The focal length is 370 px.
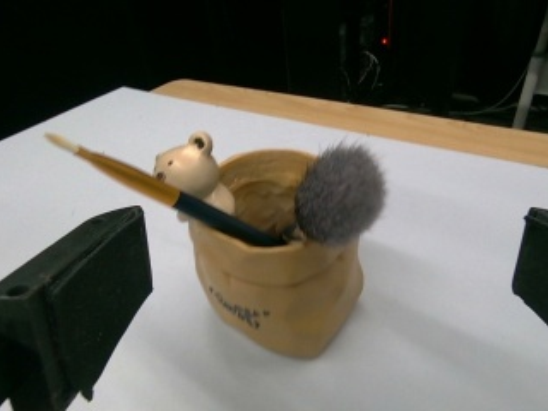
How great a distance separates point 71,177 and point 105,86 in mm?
968

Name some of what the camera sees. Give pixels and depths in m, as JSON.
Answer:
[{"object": "fluffy grey brush", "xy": [341, 194], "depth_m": 0.085}]

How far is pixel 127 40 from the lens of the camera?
1.227 metres

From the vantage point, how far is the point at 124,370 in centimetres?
19.3

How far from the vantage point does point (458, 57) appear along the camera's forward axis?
4.715ft

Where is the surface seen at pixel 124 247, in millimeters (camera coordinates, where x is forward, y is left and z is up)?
(79, 31, -9)

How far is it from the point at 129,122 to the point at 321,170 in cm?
42.0

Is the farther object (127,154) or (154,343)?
(127,154)

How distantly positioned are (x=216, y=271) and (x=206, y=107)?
1.112 feet

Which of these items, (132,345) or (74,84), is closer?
(132,345)

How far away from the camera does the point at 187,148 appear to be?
150mm

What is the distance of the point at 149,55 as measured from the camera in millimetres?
1306

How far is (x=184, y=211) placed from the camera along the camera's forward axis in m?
0.140

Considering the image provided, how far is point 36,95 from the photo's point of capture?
3.428ft

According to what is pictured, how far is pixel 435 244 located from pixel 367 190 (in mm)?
161

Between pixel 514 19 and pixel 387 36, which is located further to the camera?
pixel 387 36

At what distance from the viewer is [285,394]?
0.552 ft

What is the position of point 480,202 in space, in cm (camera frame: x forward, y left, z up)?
(24.5, -14.1, 0.2)
